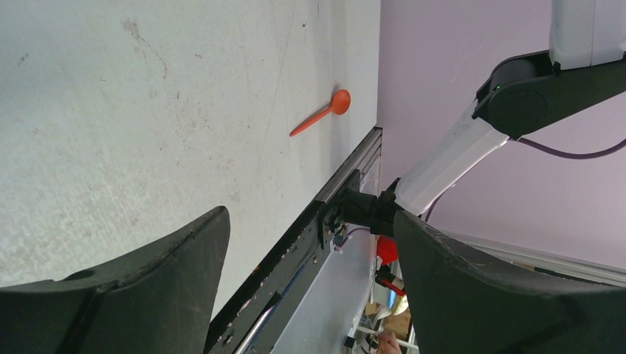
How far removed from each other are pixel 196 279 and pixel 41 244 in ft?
0.410

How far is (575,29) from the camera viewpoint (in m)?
0.304

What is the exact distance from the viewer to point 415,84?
29.73 inches

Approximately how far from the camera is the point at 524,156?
73.4 cm

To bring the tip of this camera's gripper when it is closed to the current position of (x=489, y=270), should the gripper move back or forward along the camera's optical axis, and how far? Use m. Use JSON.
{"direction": "back", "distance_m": 0.072}

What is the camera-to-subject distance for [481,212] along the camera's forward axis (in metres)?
0.844

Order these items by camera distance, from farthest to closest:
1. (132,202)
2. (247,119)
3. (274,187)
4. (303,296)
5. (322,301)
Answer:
(322,301) → (303,296) → (274,187) → (247,119) → (132,202)

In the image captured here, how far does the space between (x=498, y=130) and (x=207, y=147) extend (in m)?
0.335

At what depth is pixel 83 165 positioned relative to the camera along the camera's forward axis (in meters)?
0.183

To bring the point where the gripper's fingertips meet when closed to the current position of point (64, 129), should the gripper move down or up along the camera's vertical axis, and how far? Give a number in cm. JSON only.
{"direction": "up", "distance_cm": 4.4}

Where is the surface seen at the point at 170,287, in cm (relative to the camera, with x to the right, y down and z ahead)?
(-4.0, 3.1, 8.9)

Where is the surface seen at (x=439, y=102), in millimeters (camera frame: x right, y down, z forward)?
(297, -180, 753)

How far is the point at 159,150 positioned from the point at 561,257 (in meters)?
0.977

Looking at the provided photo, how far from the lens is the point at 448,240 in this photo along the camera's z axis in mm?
102

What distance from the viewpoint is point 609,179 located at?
686 millimetres

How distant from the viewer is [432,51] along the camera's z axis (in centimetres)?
70.5

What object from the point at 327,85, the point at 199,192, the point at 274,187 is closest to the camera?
the point at 199,192

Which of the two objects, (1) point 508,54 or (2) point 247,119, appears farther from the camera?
(1) point 508,54

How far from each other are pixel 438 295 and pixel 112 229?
0.663 ft

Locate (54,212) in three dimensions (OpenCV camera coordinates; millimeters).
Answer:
(-143, 19, 173)

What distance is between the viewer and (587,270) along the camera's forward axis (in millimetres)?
783

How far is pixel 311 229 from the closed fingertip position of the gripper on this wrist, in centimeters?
36.8

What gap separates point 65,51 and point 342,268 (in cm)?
65.2

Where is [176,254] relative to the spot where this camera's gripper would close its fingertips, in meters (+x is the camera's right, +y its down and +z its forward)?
(-0.039, 0.004, -0.058)

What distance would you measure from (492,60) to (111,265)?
0.775m

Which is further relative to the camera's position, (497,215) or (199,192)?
(497,215)

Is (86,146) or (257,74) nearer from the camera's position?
(86,146)
